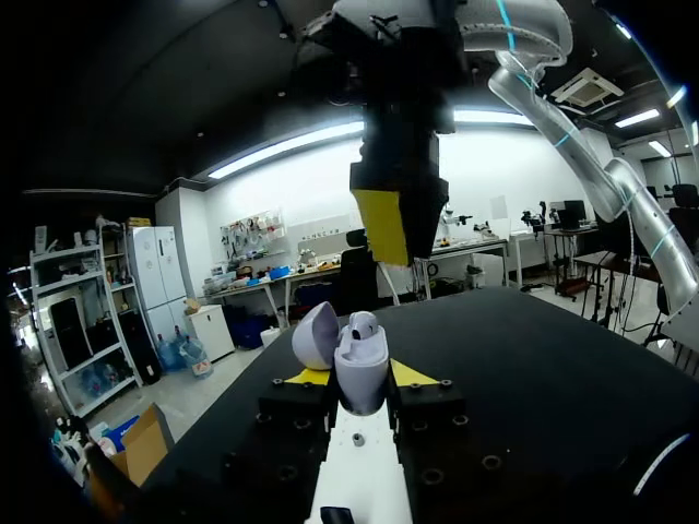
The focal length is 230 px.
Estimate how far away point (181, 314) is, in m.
2.443
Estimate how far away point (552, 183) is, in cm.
267.0
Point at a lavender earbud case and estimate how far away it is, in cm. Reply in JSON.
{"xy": [360, 366], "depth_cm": 9.2}
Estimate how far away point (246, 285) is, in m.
2.675
